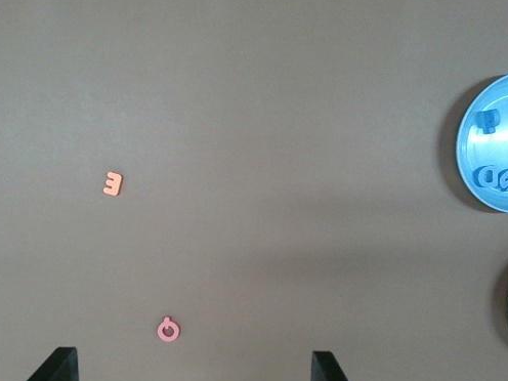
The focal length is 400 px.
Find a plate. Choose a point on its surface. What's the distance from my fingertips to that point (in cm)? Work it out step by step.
Where the fingertips would meet: pixel (195, 369), depth ≈ 16.4 cm
Plate: pixel (500, 143), depth ≈ 57.1 cm
Forward = object depth - fingertip depth = 57.1 - 16.4 = 40.7 cm
Right of the fingertips ≈ 41.6 cm
Down from the fingertips ≈ -17.2 cm
Straight-line distance = √(forward² + right² + down²) = √(40.7² + 41.6² + (-17.2)²) = 60.7 cm
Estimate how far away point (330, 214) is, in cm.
59.0
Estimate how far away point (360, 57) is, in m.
0.56
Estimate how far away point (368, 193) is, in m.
0.59
